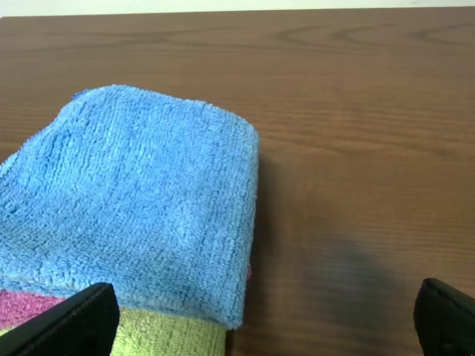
Q1. how far do the fingers have to go forward to get to the purple cloth near (11, 307)
Roughly is fine.
A1. Approximately 0.05 m.

Q2. how far do the fingers have to go forward to get to the blue cloth near (115, 205)
Roughly is fine.
A2. Approximately 0.07 m.

Q3. Which way should you move, and how far in each direction, so you point directly at the purple cloth near (11, 307)? Roughly is fine.
A3. That's 0.13 m left and 0.06 m down.

Q4. What's the horizontal offset of the blue cloth near (115, 205) from the tool tip in this view? Roughly is fine.
A4. 0.07 m left.

